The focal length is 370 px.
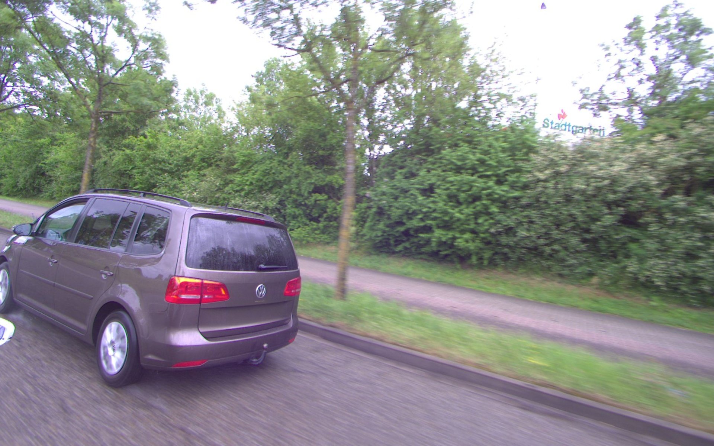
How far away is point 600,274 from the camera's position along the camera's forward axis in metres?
10.8

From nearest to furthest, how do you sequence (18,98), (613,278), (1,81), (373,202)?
(613,278) < (373,202) < (1,81) < (18,98)

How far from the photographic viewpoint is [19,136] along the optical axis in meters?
32.6

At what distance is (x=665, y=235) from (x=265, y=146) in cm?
1664

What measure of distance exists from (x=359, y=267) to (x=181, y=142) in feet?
52.4

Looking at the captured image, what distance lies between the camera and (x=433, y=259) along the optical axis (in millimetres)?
13223

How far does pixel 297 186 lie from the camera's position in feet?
53.4

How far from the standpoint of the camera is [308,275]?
3.27 metres

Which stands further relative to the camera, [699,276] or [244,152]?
[244,152]

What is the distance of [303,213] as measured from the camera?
1657 centimetres

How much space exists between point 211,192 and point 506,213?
13809mm

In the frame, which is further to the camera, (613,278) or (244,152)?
(244,152)

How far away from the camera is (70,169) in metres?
27.3

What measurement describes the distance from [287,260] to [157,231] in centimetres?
135

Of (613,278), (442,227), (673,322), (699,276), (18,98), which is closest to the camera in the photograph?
(673,322)

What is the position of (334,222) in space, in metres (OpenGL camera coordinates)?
(-1.02, 0.42, -15.64)

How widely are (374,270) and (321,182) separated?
5410 mm

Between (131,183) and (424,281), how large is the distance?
20.1m

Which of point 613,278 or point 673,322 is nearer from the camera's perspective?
point 673,322

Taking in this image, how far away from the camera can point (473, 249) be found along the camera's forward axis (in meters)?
11.8

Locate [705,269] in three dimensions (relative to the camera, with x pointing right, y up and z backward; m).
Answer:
(8.98, -0.91, -9.50)

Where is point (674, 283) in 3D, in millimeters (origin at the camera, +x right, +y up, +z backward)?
(8322, -1266, -9665)

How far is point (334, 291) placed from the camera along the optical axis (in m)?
6.80
